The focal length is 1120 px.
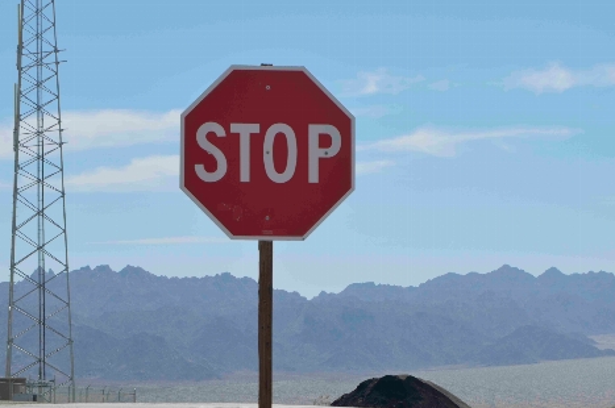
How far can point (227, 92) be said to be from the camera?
8676mm

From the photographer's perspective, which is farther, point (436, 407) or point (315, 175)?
point (436, 407)

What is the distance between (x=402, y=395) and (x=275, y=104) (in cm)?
3521

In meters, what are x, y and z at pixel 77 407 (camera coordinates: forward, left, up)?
(29.12, 6.01, -5.31)

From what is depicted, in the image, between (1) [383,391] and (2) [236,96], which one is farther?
(1) [383,391]

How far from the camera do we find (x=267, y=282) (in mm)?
8626

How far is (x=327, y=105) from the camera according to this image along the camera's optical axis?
8.77 m

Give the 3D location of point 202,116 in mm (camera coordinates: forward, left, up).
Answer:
(8627, 812, 675)

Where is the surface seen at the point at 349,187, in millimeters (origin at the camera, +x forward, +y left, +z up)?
(8714, -328, 128)

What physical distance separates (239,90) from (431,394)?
35572mm

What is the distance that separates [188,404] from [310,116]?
23804 millimetres

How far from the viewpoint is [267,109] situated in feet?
28.7

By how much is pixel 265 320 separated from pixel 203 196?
41.9 inches

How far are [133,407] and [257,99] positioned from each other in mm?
21748

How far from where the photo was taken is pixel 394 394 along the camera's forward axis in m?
43.1

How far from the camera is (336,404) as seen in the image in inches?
1707

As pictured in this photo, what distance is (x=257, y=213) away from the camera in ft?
28.3

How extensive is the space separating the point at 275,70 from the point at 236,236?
53.4 inches

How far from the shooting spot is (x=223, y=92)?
8.68m

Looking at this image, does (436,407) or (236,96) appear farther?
(436,407)

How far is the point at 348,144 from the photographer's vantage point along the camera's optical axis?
874 cm
